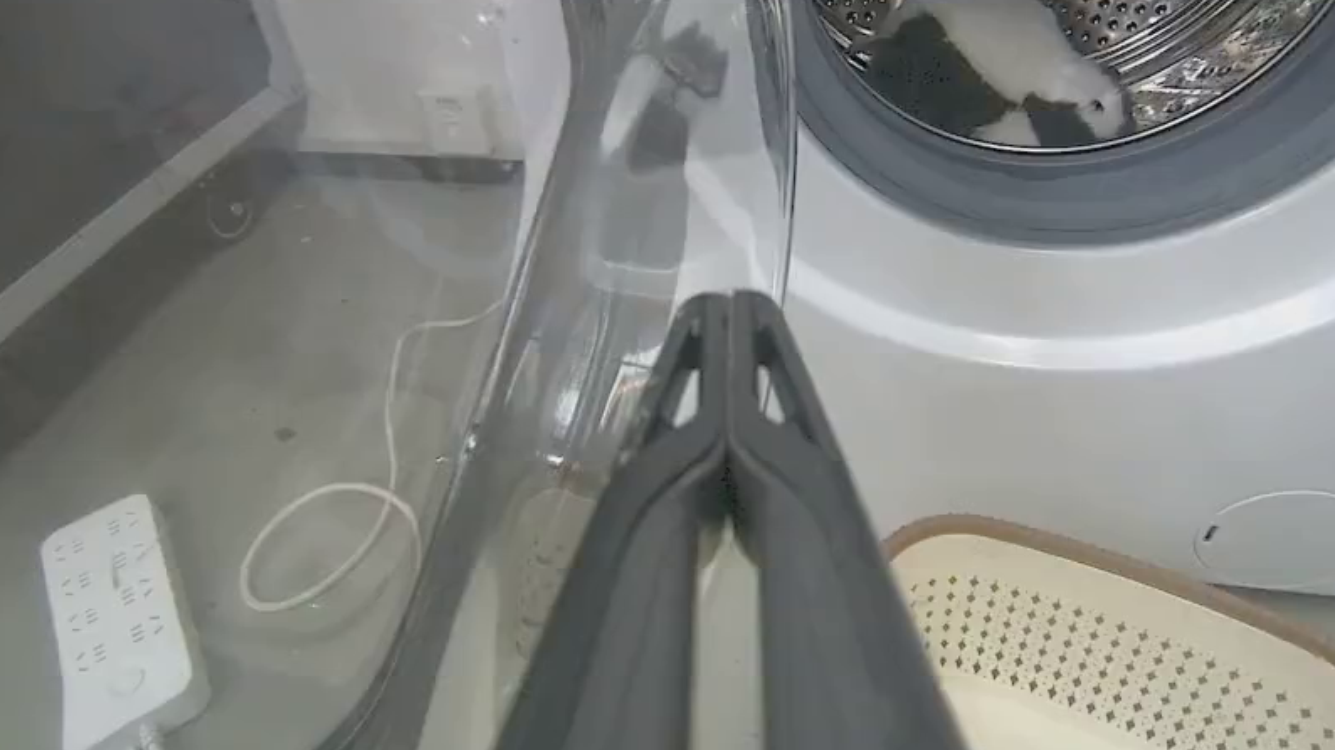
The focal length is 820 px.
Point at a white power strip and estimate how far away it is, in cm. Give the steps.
Location: (116, 612)
Edge pixels: (58, 652), (185, 620)
Apparent size = sqrt((185 - 58)^2 + (652 - 620)^2) = 131 px
Physical size ≈ 10.0 cm
Depth = focal length * physical size / apparent size = 820 * 10.0 / 131 = 62.6 cm
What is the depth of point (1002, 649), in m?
0.554
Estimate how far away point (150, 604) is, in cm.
65.5
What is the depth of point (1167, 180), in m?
0.448
